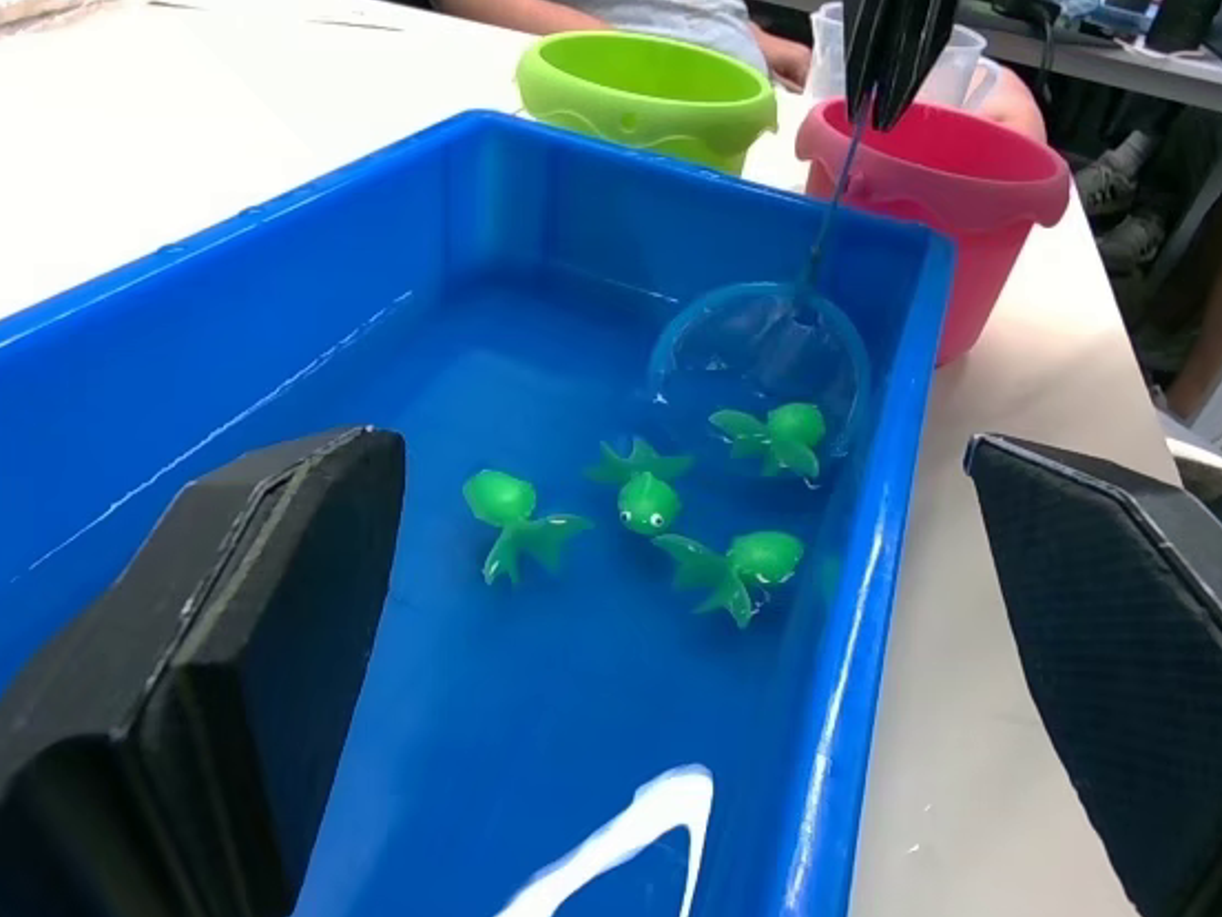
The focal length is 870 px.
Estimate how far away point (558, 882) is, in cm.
17.3
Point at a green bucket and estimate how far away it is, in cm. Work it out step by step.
Pixel: (667, 118)
Edges: (522, 60), (775, 124)
Span in pixels = sqrt((775 - 522)^2 + (124 - 60)^2) = 261 px
Actual span ≈ 11.2 cm
Depth = focal length * actual span / span in pixels = 870 * 11.2 / 261 = 37.3 cm
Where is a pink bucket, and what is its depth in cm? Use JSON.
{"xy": [988, 184], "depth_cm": 32.1}
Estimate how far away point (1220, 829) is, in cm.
5.9
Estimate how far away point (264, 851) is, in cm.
6.3
